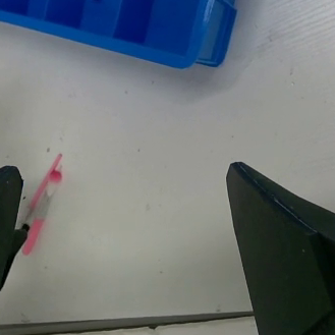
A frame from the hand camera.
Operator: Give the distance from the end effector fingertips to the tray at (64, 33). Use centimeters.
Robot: 23.2 cm.
